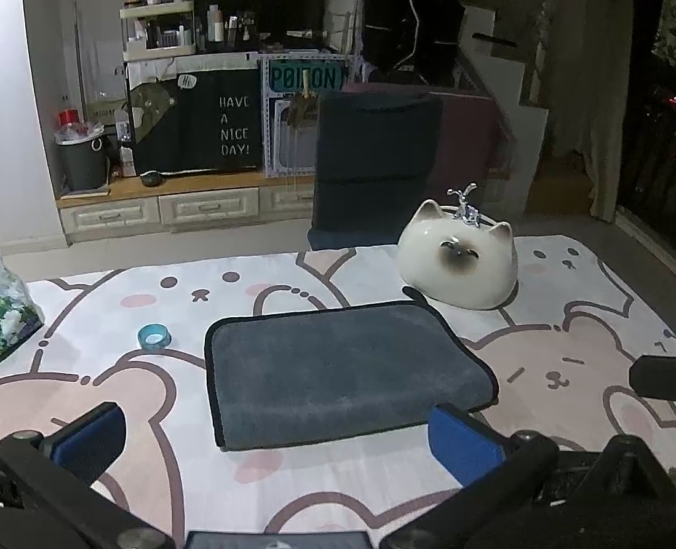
sensor-to-cat figurine at (x=461, y=260) distance ... 59 centimetres.
farther target (the towel at (x=344, y=370), pixel (x=596, y=224)) ... Pixel (x=596, y=224).
pixel (x=270, y=88) camera range ... 193 centimetres.
d(the cat figurine at (x=461, y=260), the towel at (x=344, y=370)) ... 22 centimetres.
pixel (x=302, y=158) distance to camera ... 216 centimetres.
extra camera distance pixel (x=604, y=206) compared to pixel (x=327, y=78) ... 75 centimetres.
spatial distance pixel (x=596, y=224) to pixel (x=302, y=158) ... 198 centimetres.
camera-to-pixel (x=213, y=41) distance ... 183 centimetres.
